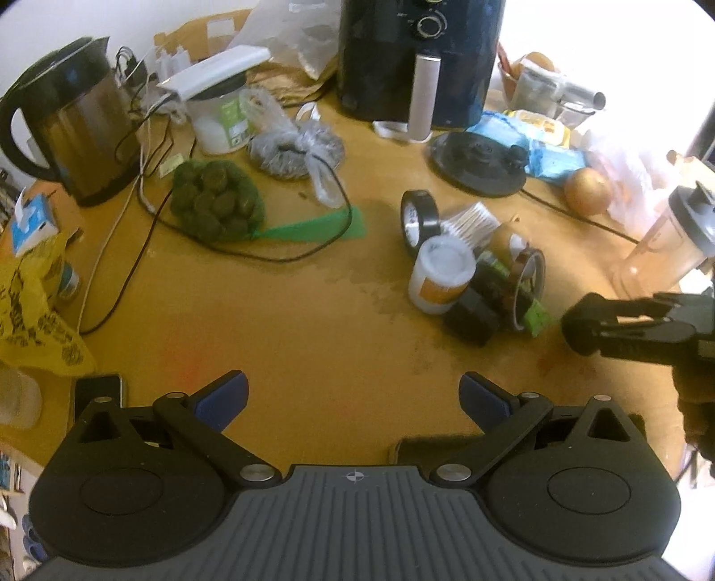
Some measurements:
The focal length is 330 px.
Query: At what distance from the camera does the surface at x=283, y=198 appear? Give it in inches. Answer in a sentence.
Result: The distance between the lens and the surface at x=283, y=198 is 15.9 inches.
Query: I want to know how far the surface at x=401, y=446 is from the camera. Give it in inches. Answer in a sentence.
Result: The estimated depth of the surface at x=401, y=446 from the camera is 7.8 inches.
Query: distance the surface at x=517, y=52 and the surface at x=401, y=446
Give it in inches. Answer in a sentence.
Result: The surface at x=401, y=446 lies at a distance from the surface at x=517, y=52 of about 30.7 inches.
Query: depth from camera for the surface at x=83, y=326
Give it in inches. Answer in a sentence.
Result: The distance between the lens and the surface at x=83, y=326 is 12.0 inches.
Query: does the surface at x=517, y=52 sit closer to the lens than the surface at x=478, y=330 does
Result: No.
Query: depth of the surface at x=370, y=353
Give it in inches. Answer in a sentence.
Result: The distance between the lens and the surface at x=370, y=353 is 12.1 inches.
